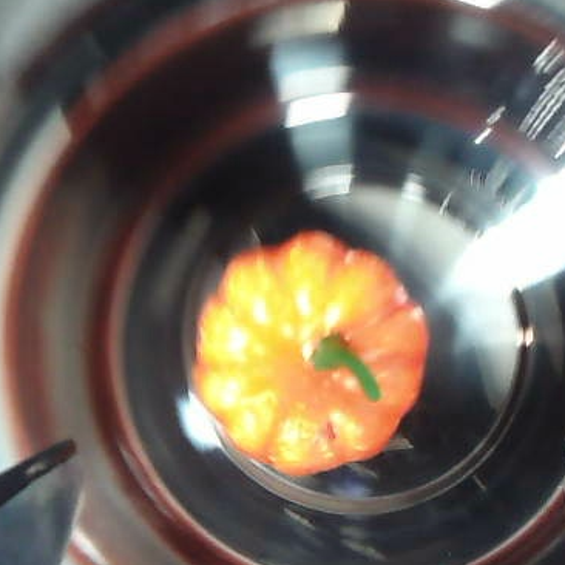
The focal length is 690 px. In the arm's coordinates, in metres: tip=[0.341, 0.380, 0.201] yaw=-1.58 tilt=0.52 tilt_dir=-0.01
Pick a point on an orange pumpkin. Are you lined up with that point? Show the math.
Orange pumpkin: pixel (307, 352)
Where the gripper would land: (325, 448)
Offset right in the picture ≈ -0.005 m
Offset up in the picture ≈ 0.028 m
Picture right, in the arm's axes = (cos(yaw), sin(yaw)) = (cos(-1.58), sin(-1.58)) = (-0.009, -1.000)
Picture up, in the arm's axes = (-sin(yaw), cos(yaw)) = (1.000, -0.009)
Move = offset right × picture right + offset up × picture up = -0.005 × (-0.009, -1.000) + 0.028 × (1.000, -0.009) = (0.028, 0.005) m
Goal = tip + move = (0.341, 0.380) + (0.028, 0.005) = (0.369, 0.385) m
Distance to move = √(0.028² + 0.005²) = 0.028 m
Lined up (within 0.02 m)? 0.028 ≥ 0.02, so no
